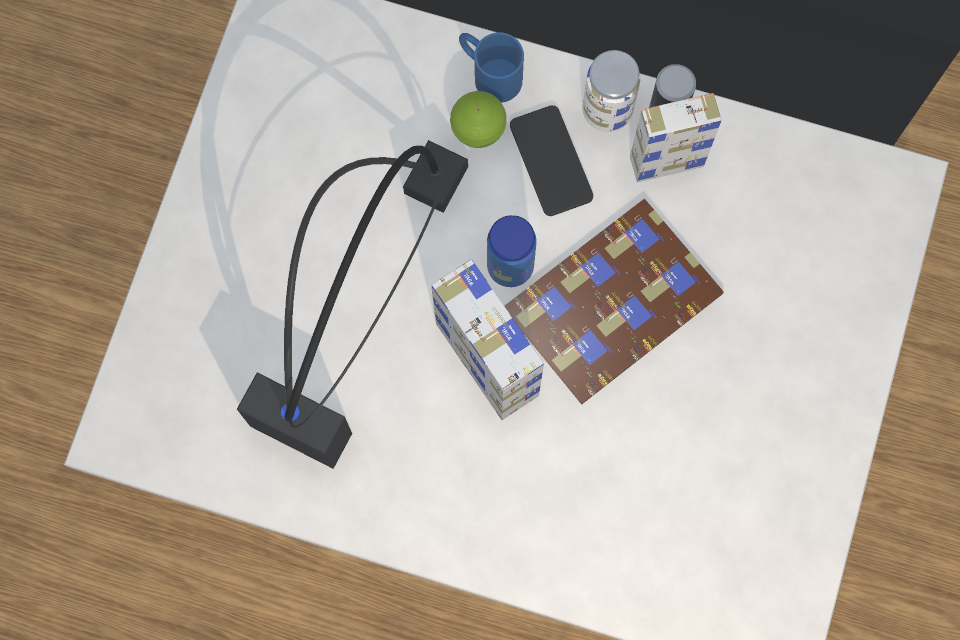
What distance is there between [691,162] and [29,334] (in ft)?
4.257

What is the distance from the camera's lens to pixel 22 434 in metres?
2.922

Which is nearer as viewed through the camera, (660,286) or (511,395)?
(511,395)

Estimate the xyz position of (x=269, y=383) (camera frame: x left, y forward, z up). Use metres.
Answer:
(0.267, 2.129, -0.081)

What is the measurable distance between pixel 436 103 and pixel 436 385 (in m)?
0.404

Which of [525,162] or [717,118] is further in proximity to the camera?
[525,162]

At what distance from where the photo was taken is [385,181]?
207.5cm

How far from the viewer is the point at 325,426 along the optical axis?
6.941 ft

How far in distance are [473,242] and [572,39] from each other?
0.818 metres

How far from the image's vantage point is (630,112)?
230.2 cm

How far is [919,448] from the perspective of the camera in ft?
9.546

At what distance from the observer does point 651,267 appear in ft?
7.499

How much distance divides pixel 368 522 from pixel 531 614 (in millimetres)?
710

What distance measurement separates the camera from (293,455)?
7.344 ft

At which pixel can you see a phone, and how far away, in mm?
(551,160), 2327 mm

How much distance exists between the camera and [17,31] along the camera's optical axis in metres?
3.101

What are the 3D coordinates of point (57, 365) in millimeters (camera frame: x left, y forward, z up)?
(744, 2951, -80)

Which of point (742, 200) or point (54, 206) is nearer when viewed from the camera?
point (742, 200)
